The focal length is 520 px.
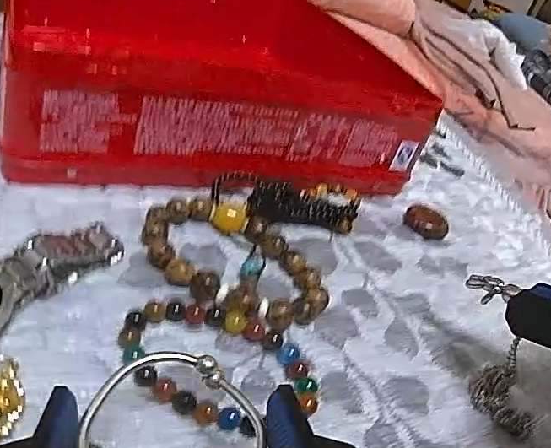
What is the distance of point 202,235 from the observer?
23.4 centimetres

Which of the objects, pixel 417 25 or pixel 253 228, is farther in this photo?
pixel 417 25

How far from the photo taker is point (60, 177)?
0.22 meters

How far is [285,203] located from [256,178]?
2.1 cm

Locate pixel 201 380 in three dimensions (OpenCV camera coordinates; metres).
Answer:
(-0.025, 0.054, 0.172)

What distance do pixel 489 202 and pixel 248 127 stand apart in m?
0.23

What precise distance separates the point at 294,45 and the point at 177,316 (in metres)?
0.34

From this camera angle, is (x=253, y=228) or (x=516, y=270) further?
(x=516, y=270)

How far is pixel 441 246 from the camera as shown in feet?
1.00

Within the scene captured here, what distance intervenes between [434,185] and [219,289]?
226mm

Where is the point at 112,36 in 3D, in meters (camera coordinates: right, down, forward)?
(-0.131, -0.161, 0.402)

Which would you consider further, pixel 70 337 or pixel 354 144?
pixel 354 144

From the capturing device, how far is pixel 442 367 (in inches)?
8.74

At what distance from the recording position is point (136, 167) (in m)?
0.24

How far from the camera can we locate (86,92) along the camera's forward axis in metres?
0.20

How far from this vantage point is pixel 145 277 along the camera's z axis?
0.20 meters

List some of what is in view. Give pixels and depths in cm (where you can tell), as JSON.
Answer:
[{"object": "wristwatch", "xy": [4, 285], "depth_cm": 15.9}, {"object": "beaded bracelets", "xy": [224, 298]}, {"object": "red tin", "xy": [215, 87], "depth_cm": 22.8}]

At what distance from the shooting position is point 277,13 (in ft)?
1.49
